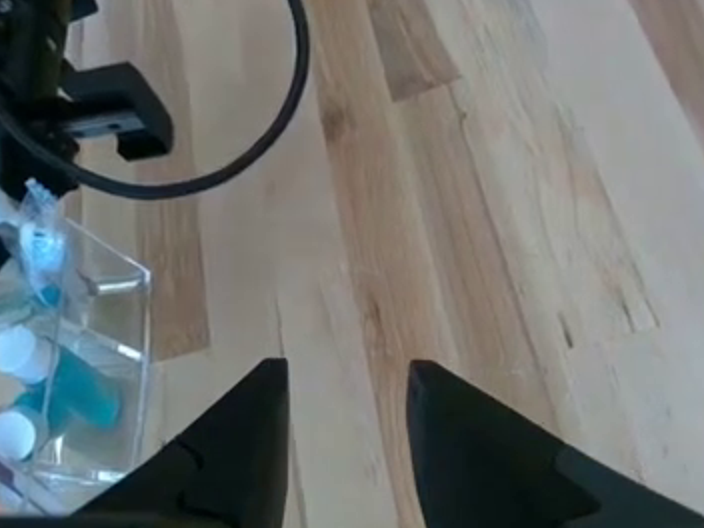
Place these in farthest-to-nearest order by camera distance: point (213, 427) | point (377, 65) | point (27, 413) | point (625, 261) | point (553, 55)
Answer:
point (377, 65) → point (553, 55) → point (625, 261) → point (27, 413) → point (213, 427)

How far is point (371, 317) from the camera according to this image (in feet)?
1.10

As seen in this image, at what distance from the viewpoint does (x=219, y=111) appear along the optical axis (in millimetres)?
421

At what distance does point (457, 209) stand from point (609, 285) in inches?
3.22

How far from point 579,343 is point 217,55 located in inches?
11.76

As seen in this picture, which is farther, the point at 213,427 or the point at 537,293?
the point at 537,293

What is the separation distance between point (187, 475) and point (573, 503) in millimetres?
37

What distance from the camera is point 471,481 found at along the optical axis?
7.8 centimetres

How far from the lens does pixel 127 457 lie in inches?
13.70

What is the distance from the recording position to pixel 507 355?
308 millimetres

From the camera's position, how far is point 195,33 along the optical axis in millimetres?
457

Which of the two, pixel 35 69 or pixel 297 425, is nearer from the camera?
pixel 35 69

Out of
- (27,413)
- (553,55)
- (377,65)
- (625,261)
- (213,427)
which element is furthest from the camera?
(377,65)

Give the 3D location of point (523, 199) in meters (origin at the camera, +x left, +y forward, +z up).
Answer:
(-0.084, 0.335, 0.032)

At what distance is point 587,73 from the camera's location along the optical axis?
350 mm

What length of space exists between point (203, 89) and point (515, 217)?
0.23m

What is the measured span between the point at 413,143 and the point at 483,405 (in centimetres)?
29.1

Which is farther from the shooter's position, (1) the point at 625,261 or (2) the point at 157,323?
(2) the point at 157,323

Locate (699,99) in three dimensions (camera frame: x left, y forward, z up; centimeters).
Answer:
(-16.3, 32.6, 7.8)

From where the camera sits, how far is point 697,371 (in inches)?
11.13

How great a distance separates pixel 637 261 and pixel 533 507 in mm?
268

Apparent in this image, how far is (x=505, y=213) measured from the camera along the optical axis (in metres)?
0.34

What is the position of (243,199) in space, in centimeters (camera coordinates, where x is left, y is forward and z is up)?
(6.7, 38.9, 3.9)
